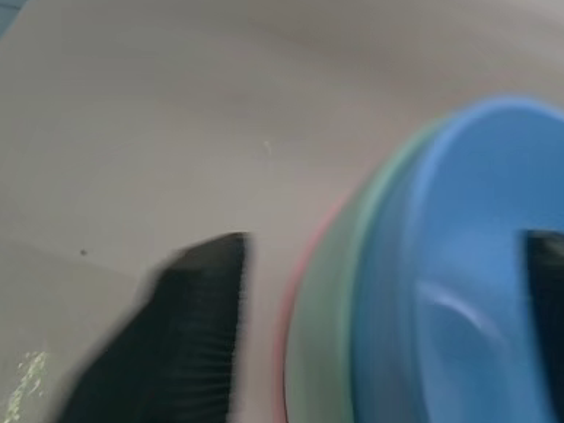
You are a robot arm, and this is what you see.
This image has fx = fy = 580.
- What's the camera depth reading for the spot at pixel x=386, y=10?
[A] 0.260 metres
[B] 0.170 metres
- A
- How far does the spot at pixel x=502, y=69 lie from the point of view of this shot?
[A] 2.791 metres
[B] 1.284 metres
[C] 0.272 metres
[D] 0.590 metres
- C
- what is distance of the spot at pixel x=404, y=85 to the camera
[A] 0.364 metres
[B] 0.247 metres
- B
